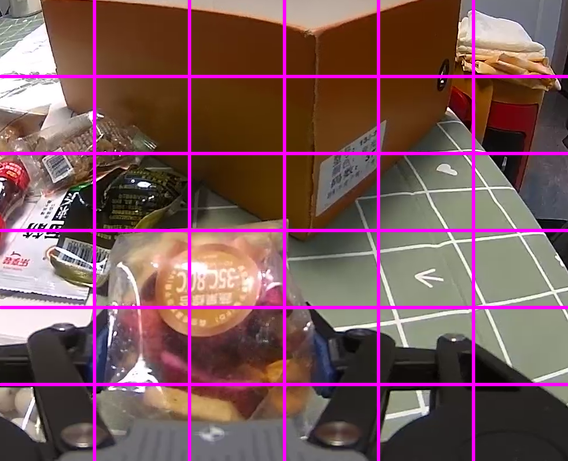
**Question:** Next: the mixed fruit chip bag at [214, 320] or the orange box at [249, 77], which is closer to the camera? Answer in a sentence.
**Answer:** Between the mixed fruit chip bag at [214, 320] and the orange box at [249, 77], the one more in the foreground is the mixed fruit chip bag.

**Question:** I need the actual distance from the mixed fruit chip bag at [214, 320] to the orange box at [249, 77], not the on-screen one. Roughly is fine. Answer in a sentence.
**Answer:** A string stretched from the mixed fruit chip bag at [214, 320] to the orange box at [249, 77] would measure 5 inches.

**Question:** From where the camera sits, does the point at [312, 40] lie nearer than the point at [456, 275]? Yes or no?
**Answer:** Yes.

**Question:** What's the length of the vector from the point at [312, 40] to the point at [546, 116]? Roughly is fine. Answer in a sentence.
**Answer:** Taking depth into account, the point at [312, 40] and the point at [546, 116] are 97 inches apart.

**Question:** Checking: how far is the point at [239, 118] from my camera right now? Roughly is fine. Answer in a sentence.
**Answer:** From the viewpoint of this photo, the point at [239, 118] is 9 inches away.

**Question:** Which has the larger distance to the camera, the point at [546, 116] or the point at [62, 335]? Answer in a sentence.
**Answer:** Measured from the camera, the farther of the point at [546, 116] and the point at [62, 335] is the point at [546, 116].

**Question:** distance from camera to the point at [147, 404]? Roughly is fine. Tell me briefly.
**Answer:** The point at [147, 404] sits 4 inches from the camera.

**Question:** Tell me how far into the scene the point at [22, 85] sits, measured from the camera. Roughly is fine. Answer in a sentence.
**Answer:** The z-distance from the camera to the point at [22, 85] is 17 inches.

